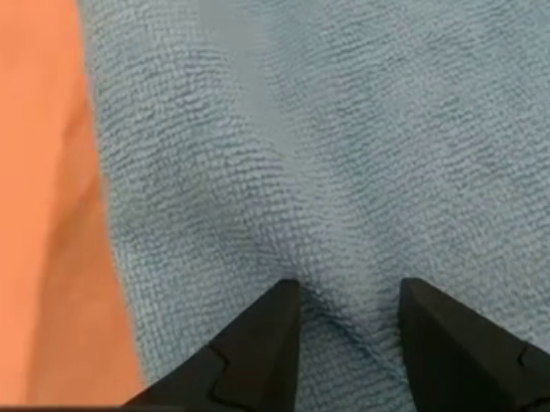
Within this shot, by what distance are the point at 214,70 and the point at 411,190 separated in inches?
2.16

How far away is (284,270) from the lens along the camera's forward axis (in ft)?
0.366

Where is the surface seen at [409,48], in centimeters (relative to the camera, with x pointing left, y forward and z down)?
(-3.7, 13.8, -4.3)

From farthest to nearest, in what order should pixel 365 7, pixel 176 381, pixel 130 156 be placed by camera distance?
pixel 365 7 → pixel 130 156 → pixel 176 381

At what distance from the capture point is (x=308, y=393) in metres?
0.107

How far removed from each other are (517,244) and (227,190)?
0.067 meters

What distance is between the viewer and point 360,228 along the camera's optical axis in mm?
118

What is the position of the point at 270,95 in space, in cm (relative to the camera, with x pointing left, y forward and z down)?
(0.1, 13.3, -2.8)

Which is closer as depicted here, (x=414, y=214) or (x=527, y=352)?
(x=527, y=352)

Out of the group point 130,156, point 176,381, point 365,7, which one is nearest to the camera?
point 176,381

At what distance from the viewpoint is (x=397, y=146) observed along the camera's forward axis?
12.7 centimetres

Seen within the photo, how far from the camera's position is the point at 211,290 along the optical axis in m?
0.114

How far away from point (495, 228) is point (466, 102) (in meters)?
0.035

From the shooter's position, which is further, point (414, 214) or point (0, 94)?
point (0, 94)

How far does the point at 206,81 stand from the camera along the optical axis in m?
0.120

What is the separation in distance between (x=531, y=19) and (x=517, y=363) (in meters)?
0.107

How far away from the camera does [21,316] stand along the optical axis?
13.3 cm

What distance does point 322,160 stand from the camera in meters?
0.126

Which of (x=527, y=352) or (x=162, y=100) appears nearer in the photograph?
(x=527, y=352)

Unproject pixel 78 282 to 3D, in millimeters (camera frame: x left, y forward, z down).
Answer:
(49, 133, 19)

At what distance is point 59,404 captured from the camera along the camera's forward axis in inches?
4.87

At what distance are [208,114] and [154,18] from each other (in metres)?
0.030

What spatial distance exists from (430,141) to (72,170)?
0.315 feet
